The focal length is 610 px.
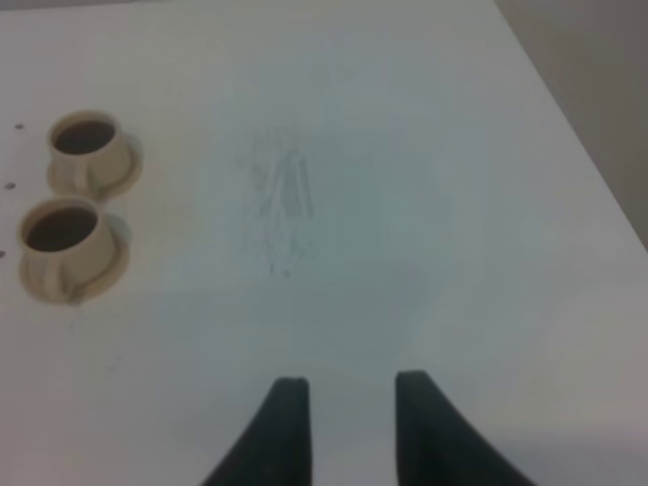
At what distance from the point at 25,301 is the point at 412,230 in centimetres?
27.7

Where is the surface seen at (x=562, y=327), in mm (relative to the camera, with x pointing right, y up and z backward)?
(158, -56, -416)

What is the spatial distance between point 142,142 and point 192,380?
9.24 inches

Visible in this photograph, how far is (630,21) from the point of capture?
0.56m

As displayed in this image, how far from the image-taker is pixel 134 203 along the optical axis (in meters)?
0.48

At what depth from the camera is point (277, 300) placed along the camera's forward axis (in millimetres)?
425

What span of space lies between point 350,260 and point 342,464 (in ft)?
0.49

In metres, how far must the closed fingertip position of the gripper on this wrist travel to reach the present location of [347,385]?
0.27

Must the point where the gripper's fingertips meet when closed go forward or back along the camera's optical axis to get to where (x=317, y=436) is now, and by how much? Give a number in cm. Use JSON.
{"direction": "forward", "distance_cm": 24.2}

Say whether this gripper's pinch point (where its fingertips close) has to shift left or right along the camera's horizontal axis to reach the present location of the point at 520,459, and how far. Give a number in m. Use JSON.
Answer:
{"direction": "right", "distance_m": 0.109}

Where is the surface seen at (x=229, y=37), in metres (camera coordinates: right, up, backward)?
(-0.098, 0.209, -0.630)

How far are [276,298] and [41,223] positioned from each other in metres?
0.17

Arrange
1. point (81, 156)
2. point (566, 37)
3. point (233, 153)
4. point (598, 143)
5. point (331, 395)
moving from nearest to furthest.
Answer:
1. point (331, 395)
2. point (81, 156)
3. point (233, 153)
4. point (598, 143)
5. point (566, 37)

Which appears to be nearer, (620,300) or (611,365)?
(611,365)

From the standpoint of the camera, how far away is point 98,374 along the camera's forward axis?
386 millimetres

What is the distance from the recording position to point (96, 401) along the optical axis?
14.74 inches

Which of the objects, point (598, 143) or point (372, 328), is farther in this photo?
point (598, 143)

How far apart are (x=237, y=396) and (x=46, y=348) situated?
0.13 meters

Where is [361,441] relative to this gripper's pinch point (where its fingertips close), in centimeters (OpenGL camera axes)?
(1.8, -8.5, -24.1)

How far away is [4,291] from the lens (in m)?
0.43

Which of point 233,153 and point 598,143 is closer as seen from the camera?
point 233,153

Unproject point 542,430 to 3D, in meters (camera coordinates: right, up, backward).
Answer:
(0.127, -0.110, -0.367)

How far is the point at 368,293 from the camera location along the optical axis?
16.93 inches

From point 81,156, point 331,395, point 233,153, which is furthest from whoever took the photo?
point 233,153

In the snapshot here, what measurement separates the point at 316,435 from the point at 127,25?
18.81 inches

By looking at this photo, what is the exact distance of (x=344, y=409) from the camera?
374 millimetres

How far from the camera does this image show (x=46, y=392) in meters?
0.38
